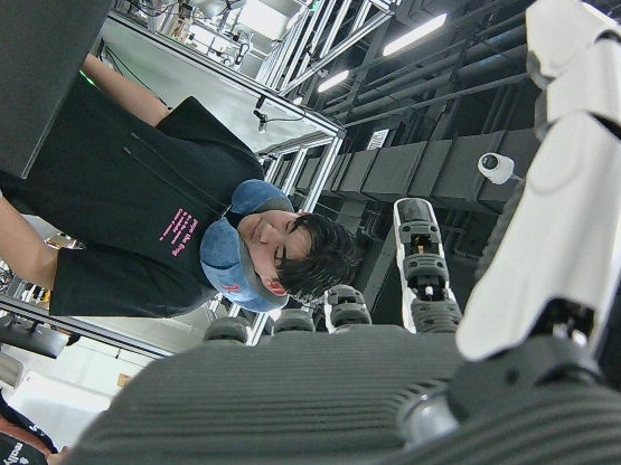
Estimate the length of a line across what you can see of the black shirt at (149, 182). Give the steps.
Real size ≈ 46.7 cm
Edge pixels: (55, 282), (213, 116)
Size in pixels = √((213 - 55)² + (282 - 116)²) = 229 px
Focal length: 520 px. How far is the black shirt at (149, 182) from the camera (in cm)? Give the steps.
Depth = focal length · real size / size in pixels = 520 · 46.7 / 229 = 106.0 cm
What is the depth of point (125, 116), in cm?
104.8
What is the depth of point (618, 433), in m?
0.061
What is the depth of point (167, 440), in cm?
7.2
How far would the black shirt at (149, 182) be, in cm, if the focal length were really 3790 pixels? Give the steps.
Depth = focal length · real size / size in pixels = 3790 · 46.7 / 229 = 772.9 cm
